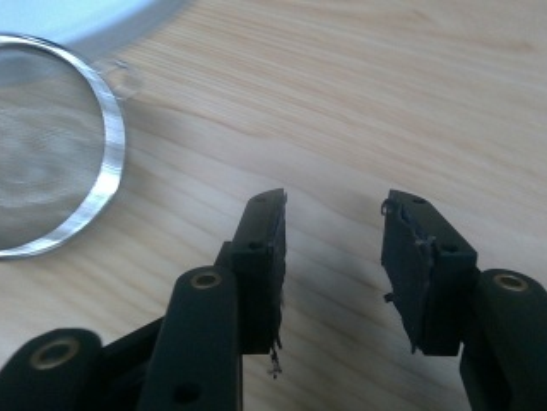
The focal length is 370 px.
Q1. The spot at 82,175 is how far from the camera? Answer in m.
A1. 0.14 m

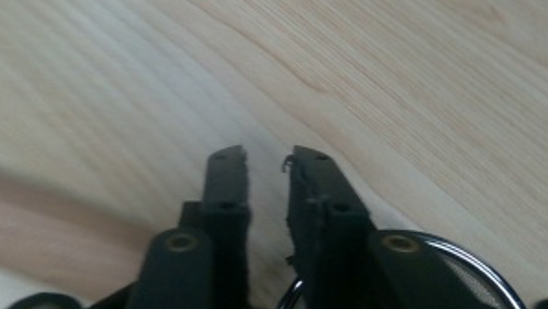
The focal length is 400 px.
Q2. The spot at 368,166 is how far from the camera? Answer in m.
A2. 0.16 m

